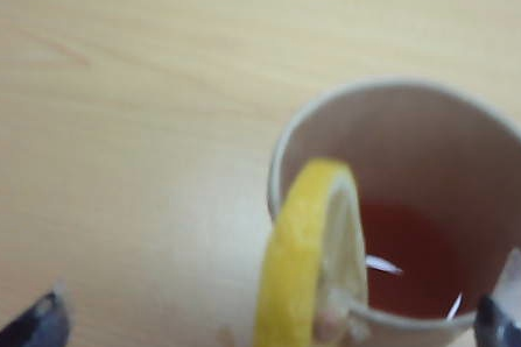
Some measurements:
Consider the lemon slice at column 305, row 270. Is the paper cup at column 415, row 204 to its right or its left in the image?
a: left b: right
=> b: right
Seen from the camera, does the paper cup at column 415, row 204 appear farther or closer than the lemon slice at column 305, row 270?
a: closer b: farther
=> b: farther
